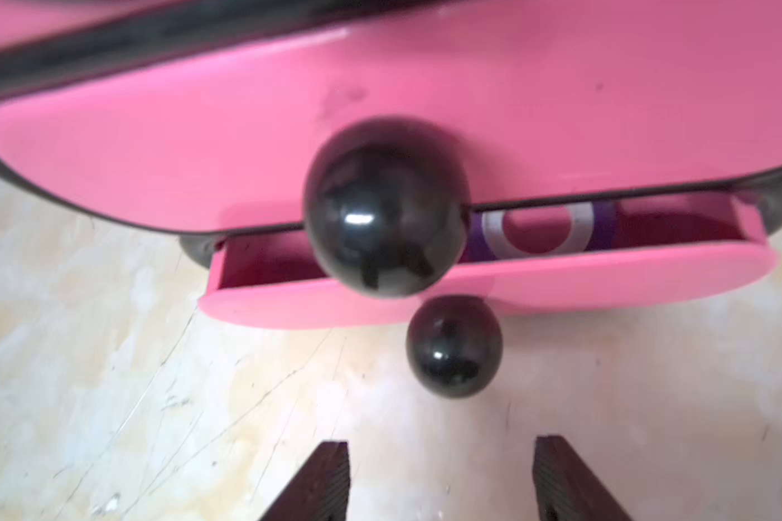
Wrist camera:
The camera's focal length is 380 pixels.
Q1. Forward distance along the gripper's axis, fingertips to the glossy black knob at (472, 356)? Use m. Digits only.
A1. 0.015

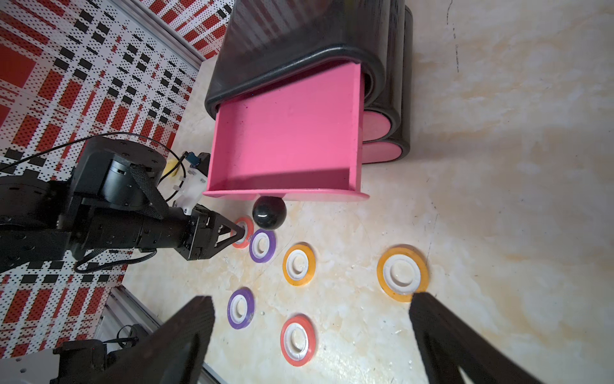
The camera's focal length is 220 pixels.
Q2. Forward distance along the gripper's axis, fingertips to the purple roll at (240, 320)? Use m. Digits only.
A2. 0.162

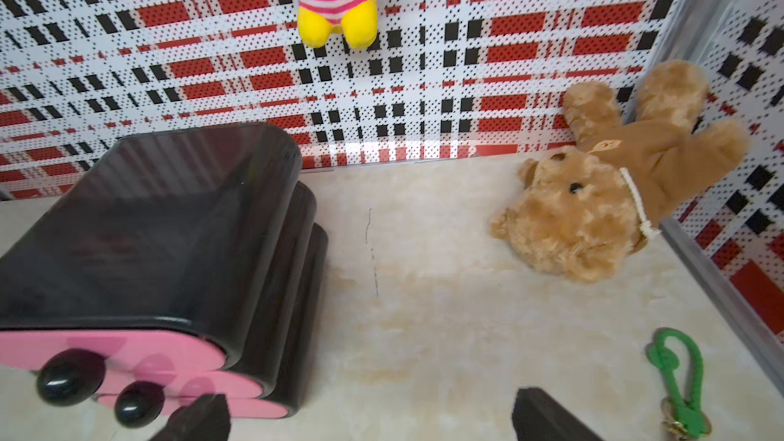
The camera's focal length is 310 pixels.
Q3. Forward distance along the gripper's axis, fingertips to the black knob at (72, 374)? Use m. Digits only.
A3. 0.064

